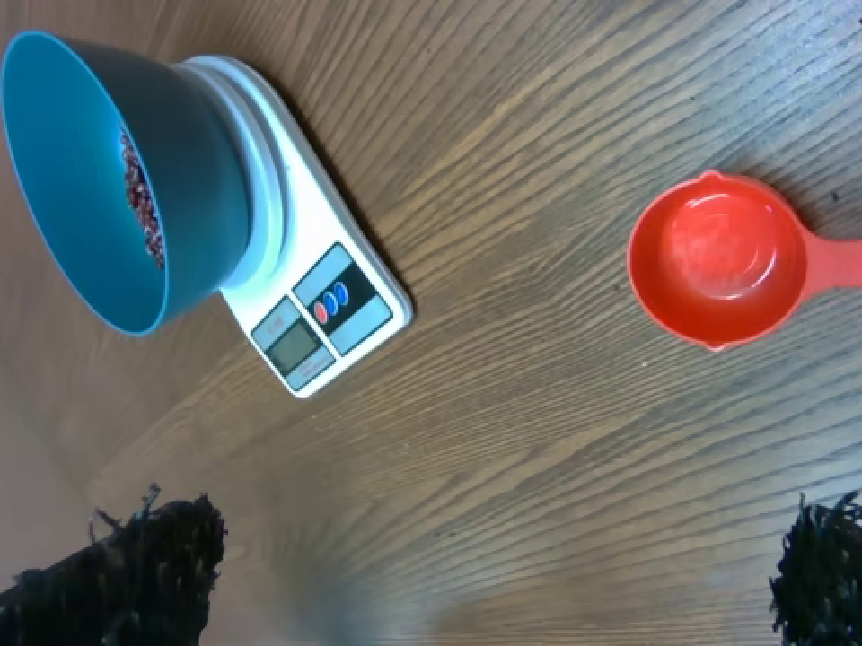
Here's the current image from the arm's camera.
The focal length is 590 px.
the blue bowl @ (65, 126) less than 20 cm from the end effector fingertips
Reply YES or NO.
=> NO.
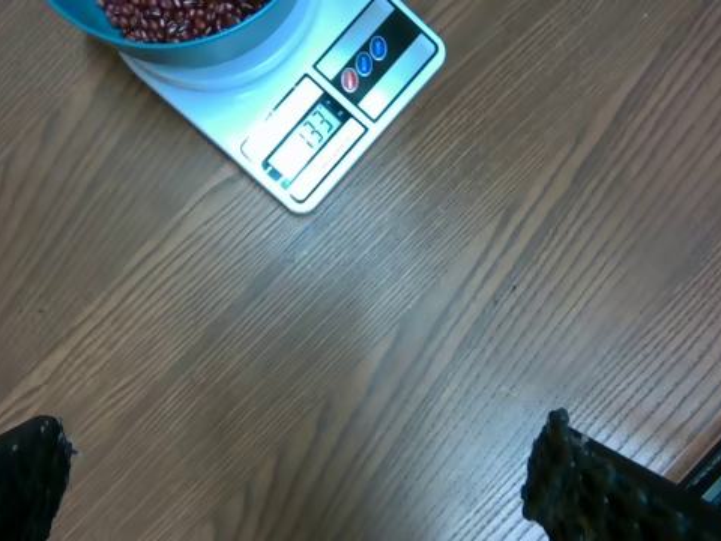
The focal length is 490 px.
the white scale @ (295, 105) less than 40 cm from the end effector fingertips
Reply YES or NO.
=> YES.
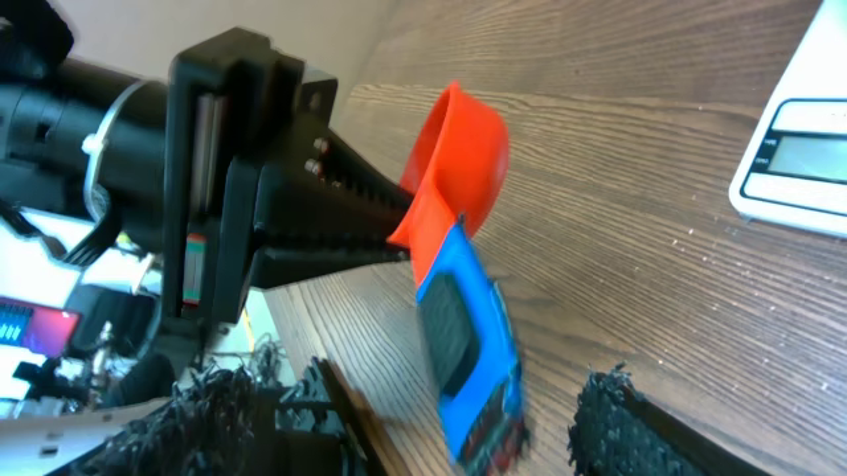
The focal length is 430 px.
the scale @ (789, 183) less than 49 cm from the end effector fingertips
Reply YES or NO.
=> YES.
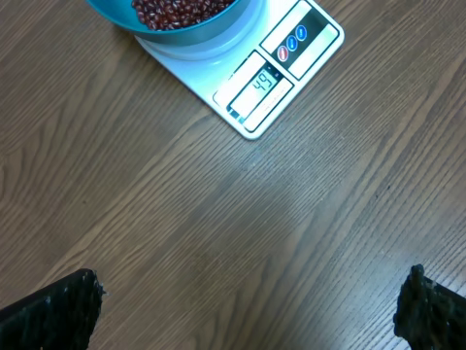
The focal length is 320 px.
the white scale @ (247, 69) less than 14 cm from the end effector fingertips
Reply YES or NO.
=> NO.
